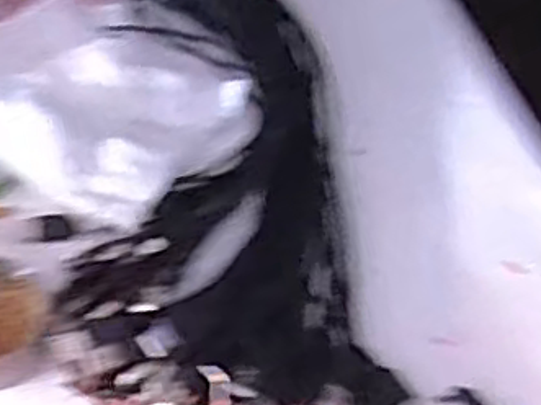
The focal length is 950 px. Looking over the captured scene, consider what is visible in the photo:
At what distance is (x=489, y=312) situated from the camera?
19.83 inches

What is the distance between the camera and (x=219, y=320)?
1.576 feet

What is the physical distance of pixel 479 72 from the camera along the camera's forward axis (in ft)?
2.038

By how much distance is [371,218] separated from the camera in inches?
20.97

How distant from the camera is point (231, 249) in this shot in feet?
1.652

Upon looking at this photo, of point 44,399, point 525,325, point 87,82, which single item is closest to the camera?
point 44,399

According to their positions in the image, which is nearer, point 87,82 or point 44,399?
point 44,399

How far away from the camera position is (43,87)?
1.823 ft

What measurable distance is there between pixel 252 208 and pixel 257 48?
0.397ft

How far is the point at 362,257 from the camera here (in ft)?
1.699

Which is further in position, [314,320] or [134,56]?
[134,56]

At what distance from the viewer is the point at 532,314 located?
0.505 metres

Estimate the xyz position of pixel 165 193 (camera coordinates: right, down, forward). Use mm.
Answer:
(-58, -5, 525)

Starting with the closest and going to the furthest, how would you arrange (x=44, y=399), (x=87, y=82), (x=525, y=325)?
(x=44, y=399), (x=525, y=325), (x=87, y=82)

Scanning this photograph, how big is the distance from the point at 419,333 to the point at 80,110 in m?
0.231

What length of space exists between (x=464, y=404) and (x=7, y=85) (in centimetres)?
31.1

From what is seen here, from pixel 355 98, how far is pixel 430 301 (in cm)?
15.2

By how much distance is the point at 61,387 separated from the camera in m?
0.455

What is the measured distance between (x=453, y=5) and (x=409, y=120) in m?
0.125

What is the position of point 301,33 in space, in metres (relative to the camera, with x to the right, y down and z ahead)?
(0.019, -0.107, 0.617)

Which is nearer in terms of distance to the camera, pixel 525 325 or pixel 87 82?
pixel 525 325

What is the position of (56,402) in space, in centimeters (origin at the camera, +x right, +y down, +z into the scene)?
(-10.4, 9.7, 45.2)

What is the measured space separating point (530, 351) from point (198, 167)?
8.04 inches
